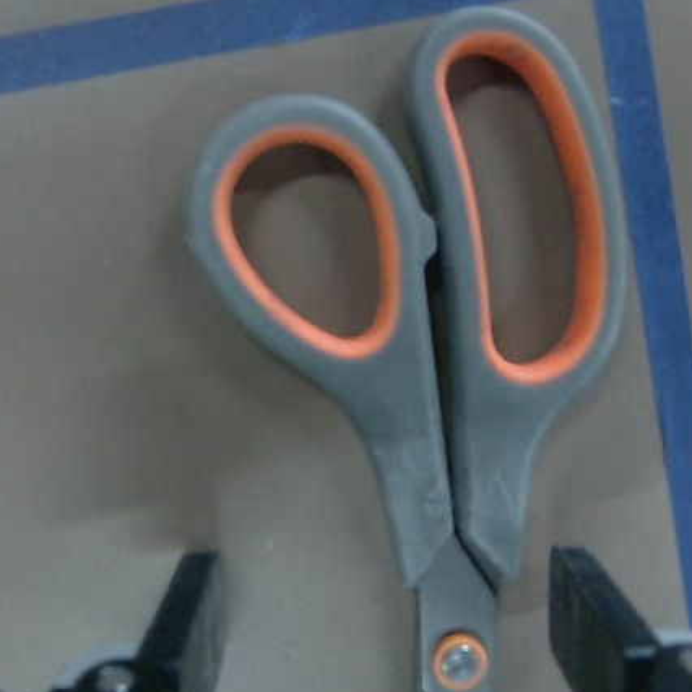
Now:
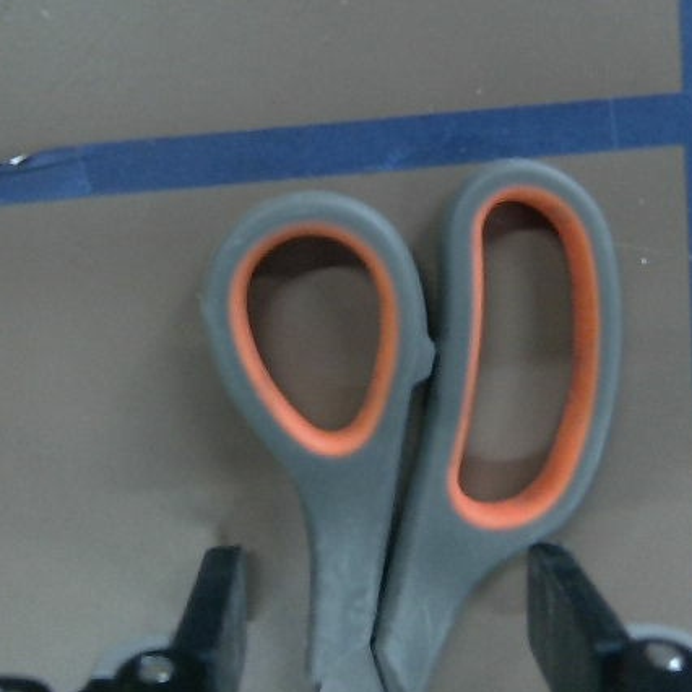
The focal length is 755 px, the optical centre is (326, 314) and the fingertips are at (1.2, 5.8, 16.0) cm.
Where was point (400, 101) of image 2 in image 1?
out of view
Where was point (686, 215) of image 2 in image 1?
[602, 58]
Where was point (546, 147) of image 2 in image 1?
[454, 1]
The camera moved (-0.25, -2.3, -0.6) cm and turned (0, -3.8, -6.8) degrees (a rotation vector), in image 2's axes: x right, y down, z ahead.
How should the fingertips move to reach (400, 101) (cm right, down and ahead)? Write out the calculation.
In image 1: out of view, so can't triangulate
Depth ≈ 14.5 cm
Right of the camera = (x - centre x) · depth / focal length = (400 - 326) · 14.5 / 755 = 1.4 cm
Down from the camera = (y - centre y) · depth / focal length = (101 - 314) · 14.5 / 755 = -4.1 cm
From the fingertips = (right, down, depth) - fingertips = (1.4, -4.1, 14.5) - (1.2, 5.8, 16.0) = (0.2, -9.9, -1.5) cm
Would the fingertips close on that exact spot? no
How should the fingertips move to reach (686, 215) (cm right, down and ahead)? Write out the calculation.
In image 1: (602, 58)
Lens distortion: small
Without the rotation = (602, 58) rotated by (0, 3.8, 6.8) degrees = (690, 89)
Shift in y = 89 - 215 = -126 px
Pixels from centre = 89 - 314 = -225 px
Depth = (focal length · move down - pixels from centre · move ahead) / shift = (755 · (-2.3) - (-225) · (-0.6)) / (-126) = (-1736.5 - 135) / (-126) = -1871.5 / (-126) = 14.9 cm
Right of the camera = (x - centre x) · depth / focal length = (686 - 326) · 14.9 / 755 = 7.1 cm
Down from the camera = (y - centre y) · depth / focal length = (215 - 314) · 14.9 / 755 = -2.0 cm
From the fingertips = (right, down, depth) - fingertips = (7.1, -2.0, 14.9) - (1.2, 5.8, 16.0) = (5.9, -7.8, -1.1) cm
Would the fingertips close on that exact spot? no
